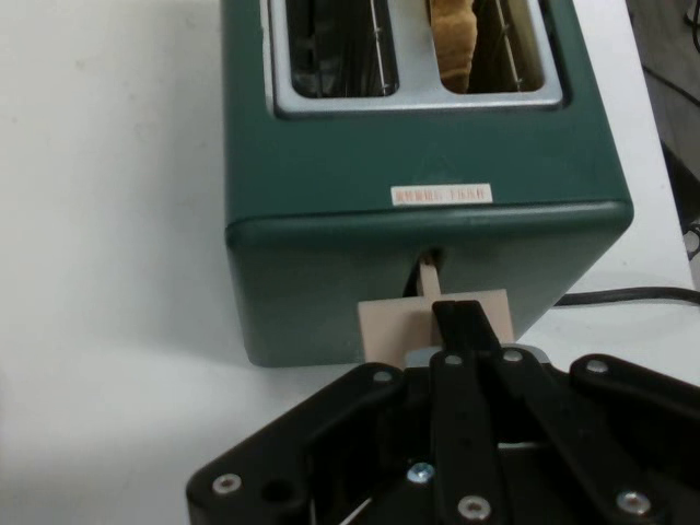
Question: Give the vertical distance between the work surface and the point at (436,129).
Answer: Its height is 0.158 meters.

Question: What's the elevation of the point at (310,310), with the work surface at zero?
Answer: It's 0.094 meters up.

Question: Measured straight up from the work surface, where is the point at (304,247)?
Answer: Its height is 0.149 meters.

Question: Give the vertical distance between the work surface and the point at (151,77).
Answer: It's 0.000 meters up.

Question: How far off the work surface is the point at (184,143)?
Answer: Its height is 0.000 meters.

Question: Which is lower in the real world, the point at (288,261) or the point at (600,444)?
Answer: It's the point at (288,261).

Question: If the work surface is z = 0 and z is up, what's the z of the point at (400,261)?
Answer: Its height is 0.138 meters.

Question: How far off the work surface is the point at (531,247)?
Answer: Its height is 0.141 meters.

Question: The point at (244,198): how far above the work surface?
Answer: Its height is 0.156 meters.

